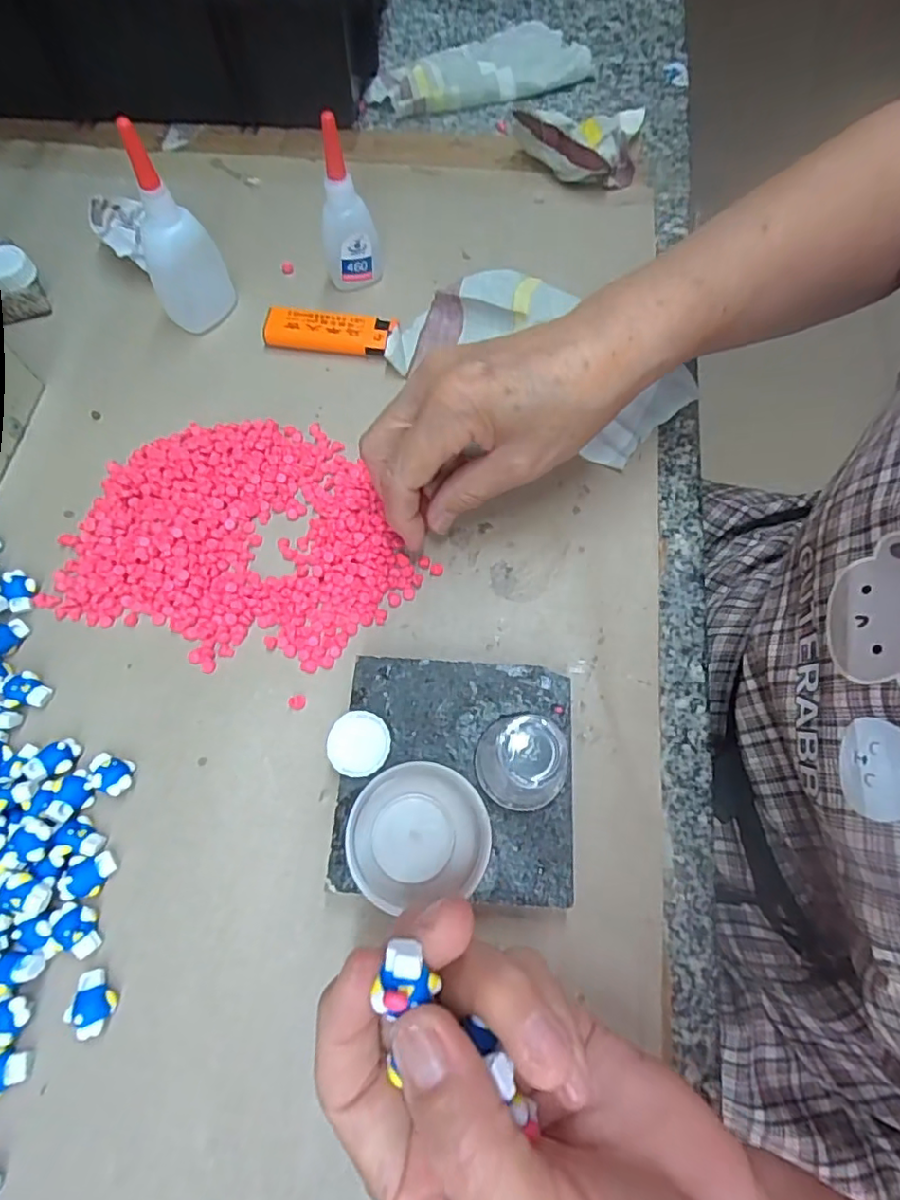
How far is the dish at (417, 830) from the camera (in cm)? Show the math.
Endpoints: (398, 764), (398, 917)
Physical span ≈ 5.8 cm
Span in pixels = 917 - 764 = 153 px
Focal length ≈ 570 px
Depth = focal length · physical span / span in pixels = 570 · 5.8 / 153 = 21.6 cm
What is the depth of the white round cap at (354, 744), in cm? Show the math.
Endpoints: (358, 710), (358, 779)
Physical span ≈ 2.9 cm
Span in pixels = 779 - 710 = 69 px
Depth = focal length · physical span / span in pixels = 570 · 2.9 / 69 = 24.0 cm
